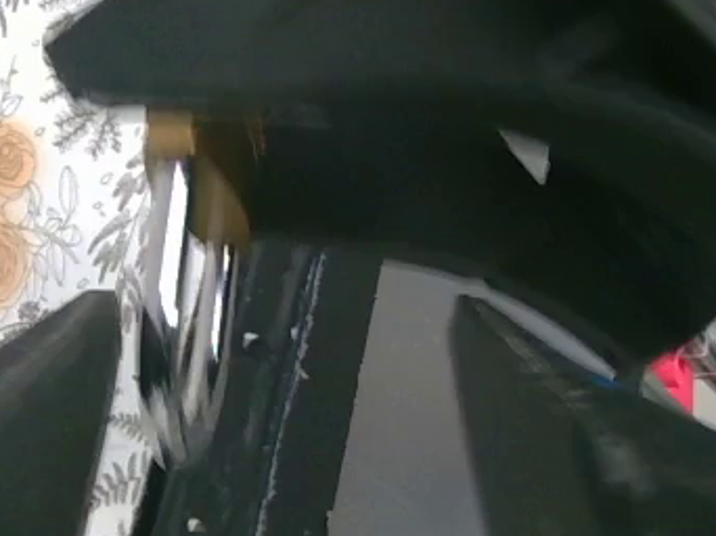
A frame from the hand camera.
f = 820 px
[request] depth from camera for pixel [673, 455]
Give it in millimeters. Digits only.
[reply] 81
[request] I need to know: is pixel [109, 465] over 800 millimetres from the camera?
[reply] No
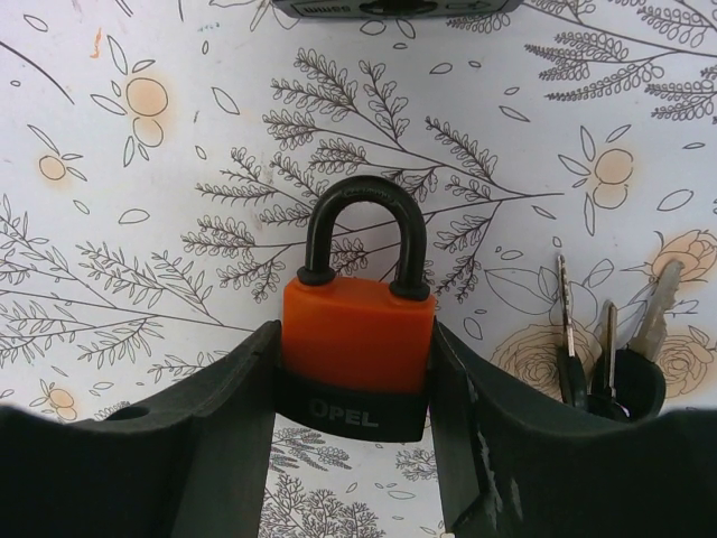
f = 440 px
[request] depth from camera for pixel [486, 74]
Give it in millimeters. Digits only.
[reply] 119
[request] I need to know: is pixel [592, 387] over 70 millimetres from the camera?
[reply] Yes
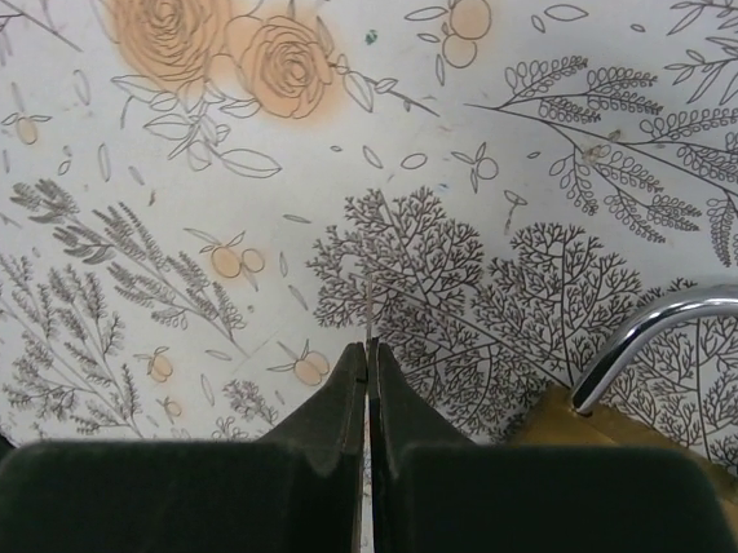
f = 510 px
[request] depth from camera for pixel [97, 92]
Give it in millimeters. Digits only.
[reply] 168
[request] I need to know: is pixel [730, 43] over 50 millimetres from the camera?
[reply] Yes
